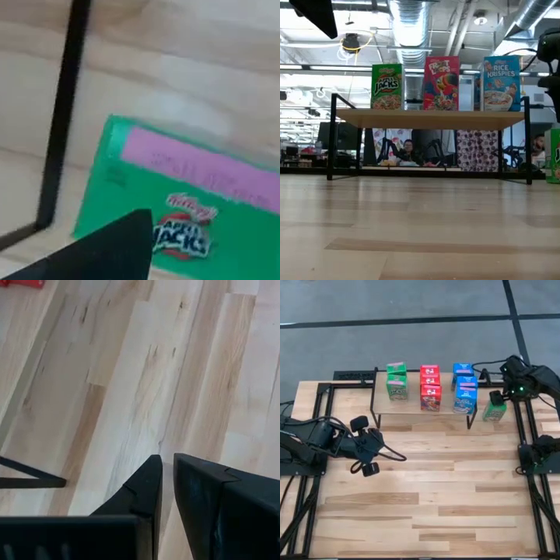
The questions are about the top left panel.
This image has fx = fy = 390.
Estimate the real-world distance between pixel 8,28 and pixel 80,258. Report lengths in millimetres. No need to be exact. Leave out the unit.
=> 231
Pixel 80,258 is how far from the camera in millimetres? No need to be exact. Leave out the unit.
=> 77
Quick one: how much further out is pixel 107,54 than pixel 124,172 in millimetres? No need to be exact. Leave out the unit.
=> 128
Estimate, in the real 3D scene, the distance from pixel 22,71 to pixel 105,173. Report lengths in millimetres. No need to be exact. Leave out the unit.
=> 165
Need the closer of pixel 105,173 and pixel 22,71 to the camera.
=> pixel 105,173
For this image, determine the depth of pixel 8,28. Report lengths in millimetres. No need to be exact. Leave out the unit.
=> 277
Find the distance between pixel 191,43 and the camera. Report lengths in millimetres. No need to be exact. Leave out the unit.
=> 244
